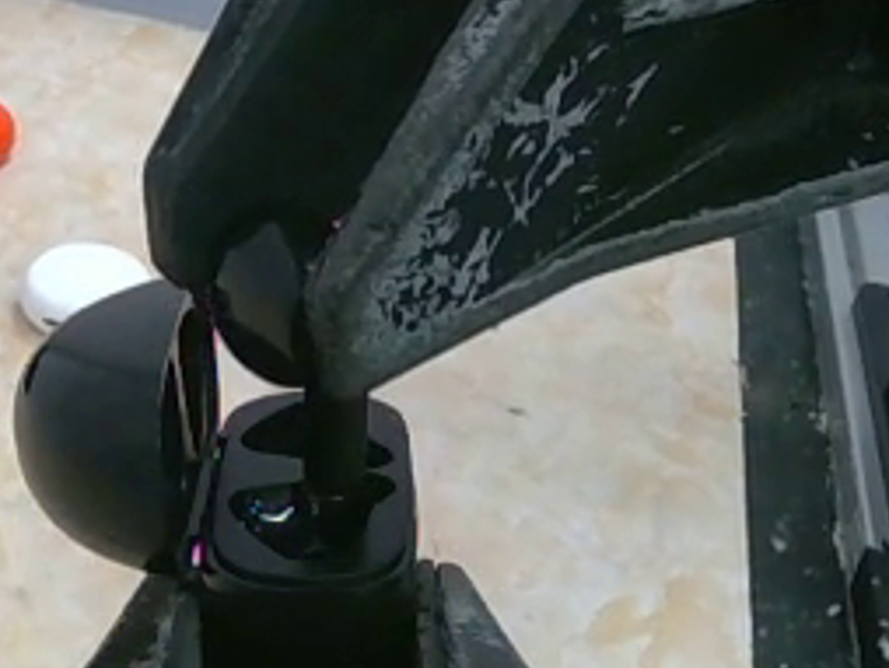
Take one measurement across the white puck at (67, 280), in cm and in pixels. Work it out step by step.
Real size ≈ 4.3 cm
Opposite edges: (23, 304), (123, 252)
Size in the image = √((123 − 23)² + (304 − 252)²) = 113 px
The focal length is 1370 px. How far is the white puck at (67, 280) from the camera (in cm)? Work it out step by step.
Distance = focal length × real size / size in the image = 1370 × 4.3 / 113 = 52.1 cm
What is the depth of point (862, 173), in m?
0.13
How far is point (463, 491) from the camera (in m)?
0.47
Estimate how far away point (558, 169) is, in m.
0.12
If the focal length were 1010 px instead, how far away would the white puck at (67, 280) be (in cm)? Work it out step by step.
Distance = focal length × real size / size in the image = 1010 × 4.3 / 113 = 38.4 cm
